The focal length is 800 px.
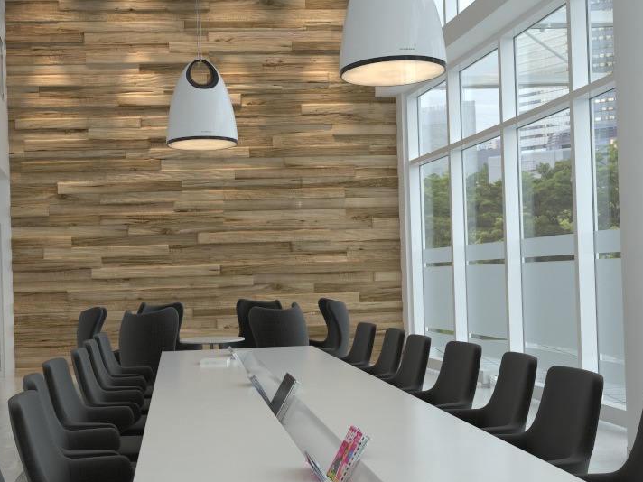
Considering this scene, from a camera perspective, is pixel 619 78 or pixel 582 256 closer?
pixel 619 78

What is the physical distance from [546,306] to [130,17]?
25.6 ft

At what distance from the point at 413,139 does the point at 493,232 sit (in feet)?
9.62

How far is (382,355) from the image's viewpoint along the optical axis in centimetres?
698

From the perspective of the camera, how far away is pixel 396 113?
1311cm

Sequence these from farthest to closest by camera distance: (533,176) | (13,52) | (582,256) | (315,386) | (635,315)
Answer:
(13,52), (533,176), (582,256), (635,315), (315,386)

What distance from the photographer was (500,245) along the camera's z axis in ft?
33.6

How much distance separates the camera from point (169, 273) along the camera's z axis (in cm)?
1247

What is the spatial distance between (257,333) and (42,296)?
5.30m

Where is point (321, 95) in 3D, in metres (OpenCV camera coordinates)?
(-0.02, -2.34, 12.97)

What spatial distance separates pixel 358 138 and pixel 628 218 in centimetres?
741

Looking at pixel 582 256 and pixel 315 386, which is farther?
pixel 582 256

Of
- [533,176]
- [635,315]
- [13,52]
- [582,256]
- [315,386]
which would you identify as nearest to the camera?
[315,386]

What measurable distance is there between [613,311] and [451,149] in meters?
4.03

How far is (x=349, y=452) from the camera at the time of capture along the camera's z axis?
122 inches

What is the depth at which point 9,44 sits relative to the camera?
12310mm

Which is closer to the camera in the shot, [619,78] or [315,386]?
[315,386]

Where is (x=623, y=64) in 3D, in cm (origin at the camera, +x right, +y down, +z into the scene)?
(216, -126, 597)

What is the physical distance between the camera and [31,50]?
12351mm

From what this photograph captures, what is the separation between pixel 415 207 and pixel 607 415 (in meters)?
6.00

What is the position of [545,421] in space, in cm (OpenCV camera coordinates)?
(108, 87, 392)

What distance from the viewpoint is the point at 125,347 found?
830cm

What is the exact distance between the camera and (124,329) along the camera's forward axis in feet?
27.4
